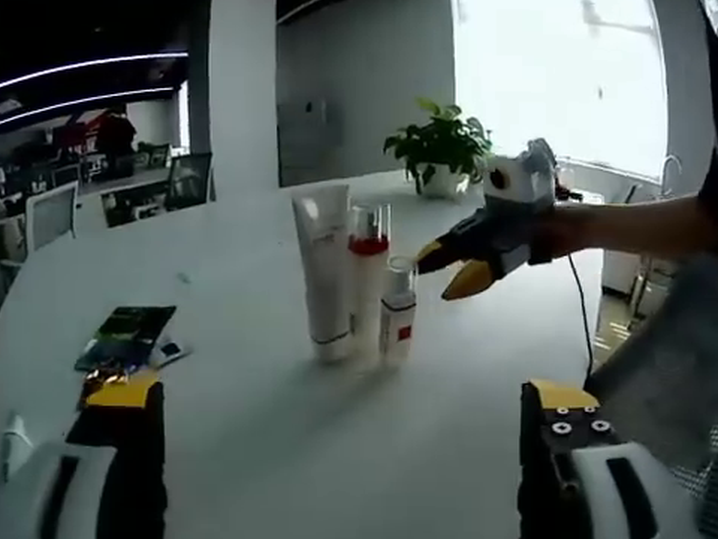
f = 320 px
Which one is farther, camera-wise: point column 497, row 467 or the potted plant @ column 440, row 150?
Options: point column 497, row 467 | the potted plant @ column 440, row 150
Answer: the potted plant @ column 440, row 150
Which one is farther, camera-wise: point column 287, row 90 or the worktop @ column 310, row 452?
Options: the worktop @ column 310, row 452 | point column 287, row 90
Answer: point column 287, row 90
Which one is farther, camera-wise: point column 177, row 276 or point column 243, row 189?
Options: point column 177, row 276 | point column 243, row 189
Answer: point column 243, row 189
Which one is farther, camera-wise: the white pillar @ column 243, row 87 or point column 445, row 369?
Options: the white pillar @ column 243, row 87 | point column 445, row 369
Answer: the white pillar @ column 243, row 87
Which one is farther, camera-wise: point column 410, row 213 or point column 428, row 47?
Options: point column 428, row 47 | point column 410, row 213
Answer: point column 428, row 47
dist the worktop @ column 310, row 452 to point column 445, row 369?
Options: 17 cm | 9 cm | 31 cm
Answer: 17 cm
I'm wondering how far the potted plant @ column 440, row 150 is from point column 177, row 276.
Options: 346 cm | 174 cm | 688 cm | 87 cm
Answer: 87 cm
